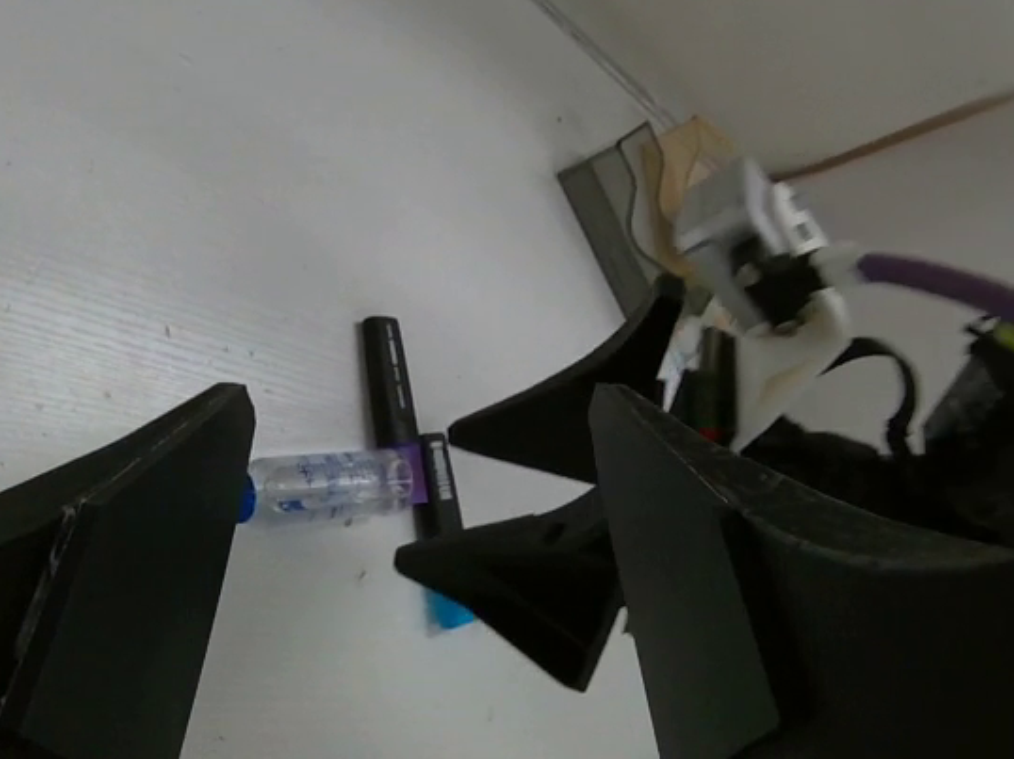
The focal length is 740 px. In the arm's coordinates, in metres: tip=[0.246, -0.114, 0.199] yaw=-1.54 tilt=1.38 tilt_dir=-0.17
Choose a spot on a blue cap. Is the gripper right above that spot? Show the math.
Blue cap: pixel (445, 618)
Spot straight below the gripper: (61, 507)
Gap right in the picture ~ 0.202 m
Gap up in the picture ~ -0.036 m
Picture right, in the arm's axes = (cos(yaw), sin(yaw)) = (cos(-1.54), sin(-1.54)) = (0.031, -1.000)
Picture up, in the arm's axes = (-sin(yaw), cos(yaw)) = (1.000, 0.031)
Move = gap right * picture right + gap up * picture up = 0.202 * (0.031, -1.000) + (-0.036) * (1.000, 0.031) = (-0.030, -0.203) m
Target = tip + move = (0.246, -0.114) + (-0.030, -0.203) = (0.216, -0.317) m
Distance to move = sqrt((-0.030)**2 + (-0.203)**2) = 0.205 m
Lined up (within 0.02 m)? 0.205 >= 0.02, so no
